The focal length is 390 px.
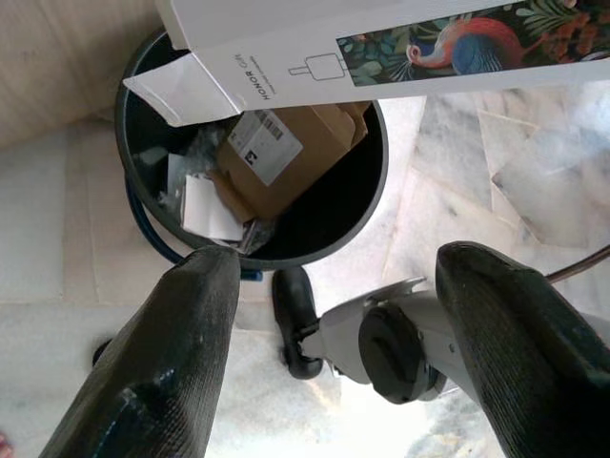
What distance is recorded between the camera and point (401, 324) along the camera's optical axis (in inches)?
12.05

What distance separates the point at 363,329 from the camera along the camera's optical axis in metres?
0.346

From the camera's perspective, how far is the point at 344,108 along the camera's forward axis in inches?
17.49

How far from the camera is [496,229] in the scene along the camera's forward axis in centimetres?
87.3

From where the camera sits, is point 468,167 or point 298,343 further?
point 468,167

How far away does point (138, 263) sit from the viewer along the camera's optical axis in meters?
0.601

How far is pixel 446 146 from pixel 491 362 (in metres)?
0.840

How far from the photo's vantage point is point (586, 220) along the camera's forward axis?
101.3cm

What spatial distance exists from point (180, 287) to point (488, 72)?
192 mm

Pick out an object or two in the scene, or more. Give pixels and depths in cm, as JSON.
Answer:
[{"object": "flat box", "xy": [315, 43], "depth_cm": 21.2}]

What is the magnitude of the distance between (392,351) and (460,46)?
0.222 m

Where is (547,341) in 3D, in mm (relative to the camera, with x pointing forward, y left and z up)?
(61, -38, -18)

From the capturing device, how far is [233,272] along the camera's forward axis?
9.7 centimetres

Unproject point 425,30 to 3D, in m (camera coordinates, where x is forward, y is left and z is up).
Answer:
(0.187, -0.057, 0.095)

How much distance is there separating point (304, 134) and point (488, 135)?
0.609m

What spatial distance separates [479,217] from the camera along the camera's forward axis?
2.812ft

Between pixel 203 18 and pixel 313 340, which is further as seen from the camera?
pixel 313 340

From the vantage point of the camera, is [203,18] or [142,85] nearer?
[203,18]
